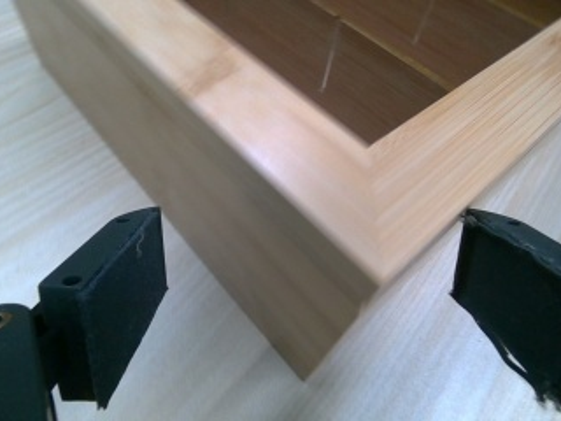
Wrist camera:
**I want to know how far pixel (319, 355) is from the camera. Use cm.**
11.5cm or so.

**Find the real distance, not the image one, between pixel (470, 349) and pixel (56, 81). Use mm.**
Estimated: 245mm.

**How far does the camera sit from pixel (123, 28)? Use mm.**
I'd estimate 90mm.

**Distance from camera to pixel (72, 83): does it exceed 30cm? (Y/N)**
N

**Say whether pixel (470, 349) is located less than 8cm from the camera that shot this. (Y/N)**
N

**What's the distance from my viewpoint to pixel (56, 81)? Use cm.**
Approximately 21.1cm.

